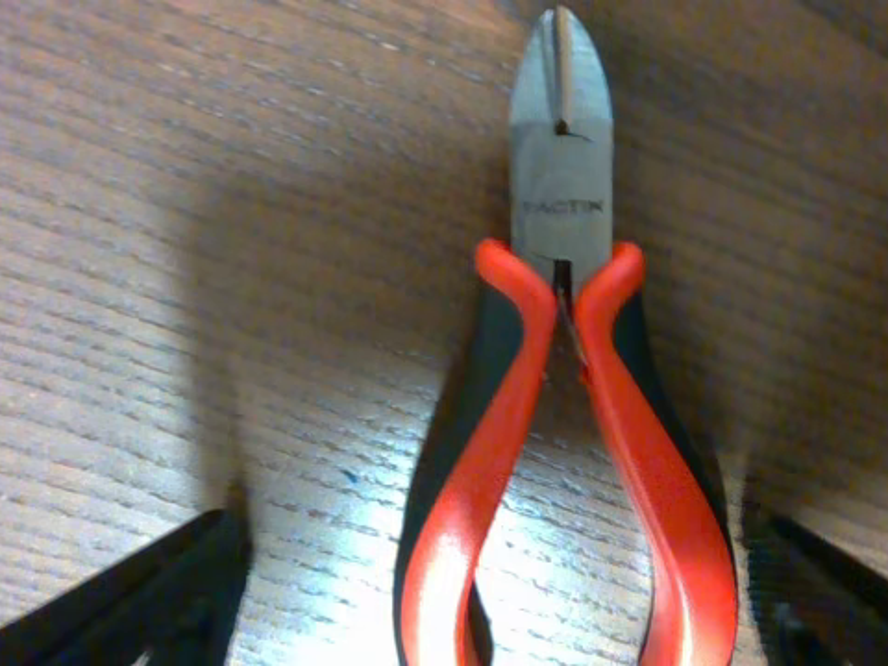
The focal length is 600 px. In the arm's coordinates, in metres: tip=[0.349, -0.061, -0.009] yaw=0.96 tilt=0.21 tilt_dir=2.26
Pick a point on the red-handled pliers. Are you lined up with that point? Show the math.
Red-handled pliers: at (561, 204)
Where the gripper would land: (492, 537)
Gap right in the image ≈ 0.008 m
Gap up in the image ≈ 0.053 m
Image right, in the arm's axes = (cos(yaw), sin(yaw)) = (cos(0.96), sin(0.96)) = (0.574, 0.819)
Image up, in the arm's axes = (-sin(yaw), cos(yaw)) = (-0.819, 0.574)
Move = gap right · image right + gap up · image up = 0.008 · (0.574, 0.819) + 0.053 · (-0.819, 0.574) = (-0.039, 0.037) m
Goal = tip + move = (0.349, -0.061) + (-0.039, 0.037) = (0.310, -0.024) m
Length of the move = √((-0.039)² + 0.037²) = 0.054 m
Lined up (within 0.02 m)? 0.054 ≥ 0.02, so no
